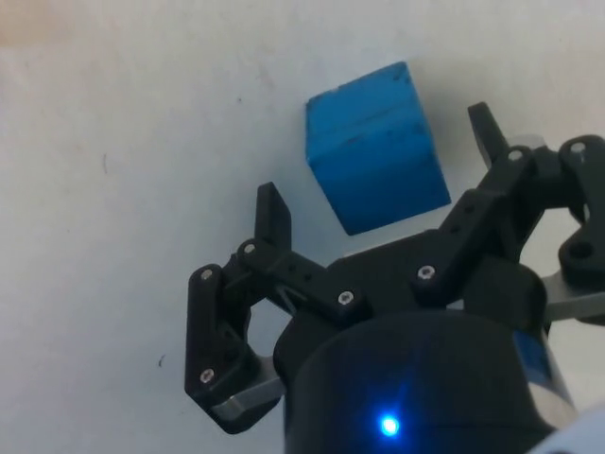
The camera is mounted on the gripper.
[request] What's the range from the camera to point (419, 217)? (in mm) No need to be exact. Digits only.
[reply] 324
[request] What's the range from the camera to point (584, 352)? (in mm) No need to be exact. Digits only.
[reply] 411
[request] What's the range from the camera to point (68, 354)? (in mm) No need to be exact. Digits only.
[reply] 410
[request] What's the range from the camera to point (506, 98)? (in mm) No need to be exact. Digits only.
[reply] 275
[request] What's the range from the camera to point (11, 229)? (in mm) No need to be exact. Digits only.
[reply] 330
